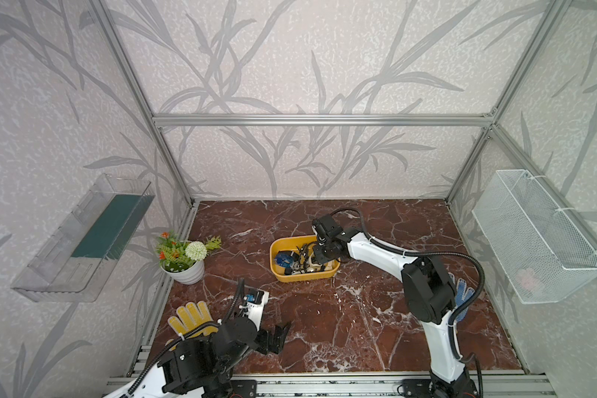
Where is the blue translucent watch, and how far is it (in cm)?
(285, 259), 97.4 cm
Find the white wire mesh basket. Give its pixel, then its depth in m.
(533, 256), 0.799 m
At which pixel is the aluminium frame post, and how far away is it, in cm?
(111, 31), 74.7 cm
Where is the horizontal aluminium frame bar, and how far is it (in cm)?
(159, 120), 94.7 cm
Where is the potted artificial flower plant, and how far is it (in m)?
(184, 263), 0.901 m
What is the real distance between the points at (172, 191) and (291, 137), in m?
0.549
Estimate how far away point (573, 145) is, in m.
0.706
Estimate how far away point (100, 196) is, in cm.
75.0
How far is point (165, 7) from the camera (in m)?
0.732
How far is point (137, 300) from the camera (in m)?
0.912
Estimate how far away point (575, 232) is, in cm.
65.7
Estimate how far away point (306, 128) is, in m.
1.009
